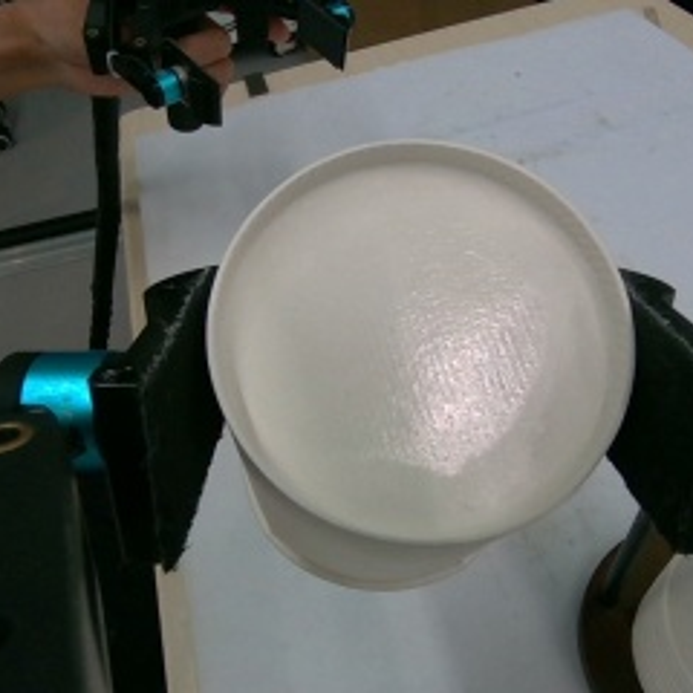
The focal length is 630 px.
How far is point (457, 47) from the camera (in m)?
0.626
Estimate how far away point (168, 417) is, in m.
0.082
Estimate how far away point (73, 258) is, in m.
1.520
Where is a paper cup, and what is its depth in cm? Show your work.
Position in the image: (423, 324)
Endpoints: (354, 152), (489, 539)
Size in pixels = √((489 − 354)² + (539 − 152)²) = 410 px
Real size ≈ 6.2 cm
Depth = focal length × real size ÷ size in pixels = 630 × 6.2 ÷ 410 = 9.5 cm
